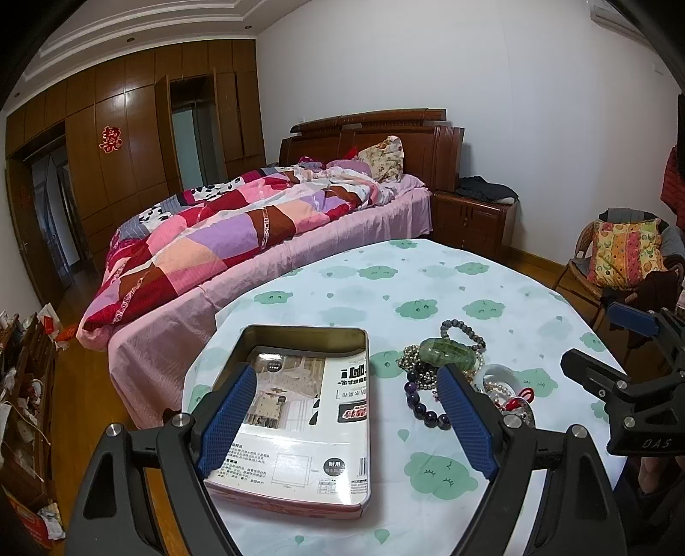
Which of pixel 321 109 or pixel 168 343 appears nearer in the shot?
pixel 168 343

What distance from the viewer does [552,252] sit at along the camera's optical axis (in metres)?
1.468

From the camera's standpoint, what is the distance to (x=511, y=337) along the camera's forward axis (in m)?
0.313

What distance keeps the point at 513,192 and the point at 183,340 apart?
2.006 meters

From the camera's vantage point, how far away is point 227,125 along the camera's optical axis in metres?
2.574

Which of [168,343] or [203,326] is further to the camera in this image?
[203,326]

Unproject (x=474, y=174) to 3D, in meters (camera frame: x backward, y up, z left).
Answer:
(-1.652, 0.899, -0.961)

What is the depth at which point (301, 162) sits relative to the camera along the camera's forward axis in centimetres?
228.8

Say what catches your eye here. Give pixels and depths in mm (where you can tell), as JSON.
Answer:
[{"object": "tin box", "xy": [300, 411], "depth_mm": 252}, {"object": "green bangle", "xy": [448, 353]}]

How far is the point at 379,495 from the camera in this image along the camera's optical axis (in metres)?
0.174

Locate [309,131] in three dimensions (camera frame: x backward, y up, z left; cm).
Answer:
(-237.8, 172.0, 37.6)

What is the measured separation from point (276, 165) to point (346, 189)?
195.0 cm

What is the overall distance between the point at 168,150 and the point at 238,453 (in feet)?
10.625

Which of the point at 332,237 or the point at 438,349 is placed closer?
the point at 438,349

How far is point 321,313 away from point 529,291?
0.361 metres

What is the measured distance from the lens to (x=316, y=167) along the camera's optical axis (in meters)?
2.037

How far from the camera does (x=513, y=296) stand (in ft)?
1.248

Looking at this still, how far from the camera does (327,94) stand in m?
2.114
